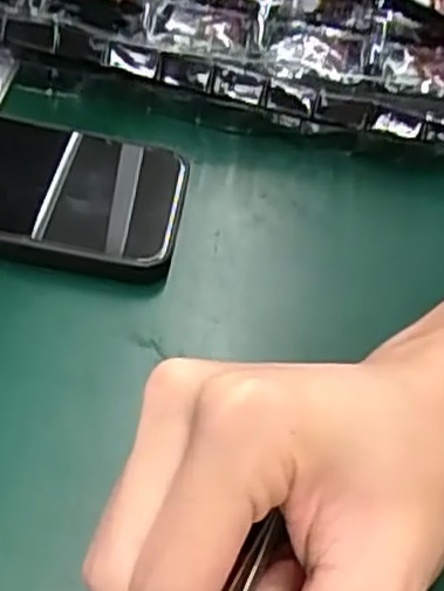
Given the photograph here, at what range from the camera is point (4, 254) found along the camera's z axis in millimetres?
326

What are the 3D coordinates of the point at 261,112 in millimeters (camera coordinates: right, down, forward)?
(18, -84, 407)

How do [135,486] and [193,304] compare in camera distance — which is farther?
[193,304]

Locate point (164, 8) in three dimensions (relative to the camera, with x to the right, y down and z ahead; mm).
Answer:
(-30, -136, 423)

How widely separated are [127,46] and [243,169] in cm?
7.7

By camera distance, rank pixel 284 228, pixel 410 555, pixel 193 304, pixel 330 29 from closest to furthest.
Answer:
pixel 410 555 → pixel 193 304 → pixel 284 228 → pixel 330 29

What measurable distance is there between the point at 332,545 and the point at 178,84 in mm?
266

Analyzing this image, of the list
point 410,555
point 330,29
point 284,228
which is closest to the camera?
point 410,555

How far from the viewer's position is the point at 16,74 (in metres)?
0.413

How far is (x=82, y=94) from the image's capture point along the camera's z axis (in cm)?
41.1

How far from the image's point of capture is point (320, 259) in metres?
0.362

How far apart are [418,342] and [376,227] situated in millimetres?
135

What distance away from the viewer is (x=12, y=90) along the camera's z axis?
41.5 cm

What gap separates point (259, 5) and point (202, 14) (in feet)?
0.092

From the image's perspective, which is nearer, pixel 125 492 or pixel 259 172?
pixel 125 492

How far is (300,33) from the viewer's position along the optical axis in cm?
41.6

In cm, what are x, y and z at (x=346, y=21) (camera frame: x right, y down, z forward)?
(5.8, -12.8, 42.7)

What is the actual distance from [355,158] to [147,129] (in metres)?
0.103

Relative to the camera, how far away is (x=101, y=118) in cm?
41.7

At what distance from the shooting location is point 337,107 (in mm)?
397

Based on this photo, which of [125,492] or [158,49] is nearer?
[125,492]

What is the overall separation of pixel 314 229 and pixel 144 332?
0.103 metres

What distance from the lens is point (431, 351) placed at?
0.820 ft
